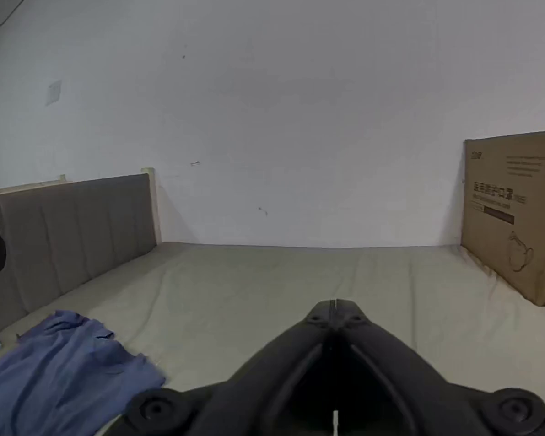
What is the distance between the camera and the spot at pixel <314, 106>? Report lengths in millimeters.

1025mm.

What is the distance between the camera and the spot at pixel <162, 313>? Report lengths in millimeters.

661mm.

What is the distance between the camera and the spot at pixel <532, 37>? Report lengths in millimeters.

616mm.

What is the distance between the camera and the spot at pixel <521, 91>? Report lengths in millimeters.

734mm.

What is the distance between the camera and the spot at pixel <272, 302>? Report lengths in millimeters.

705mm.

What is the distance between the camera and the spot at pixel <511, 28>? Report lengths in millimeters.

652mm.

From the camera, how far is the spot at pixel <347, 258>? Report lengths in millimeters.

980mm.

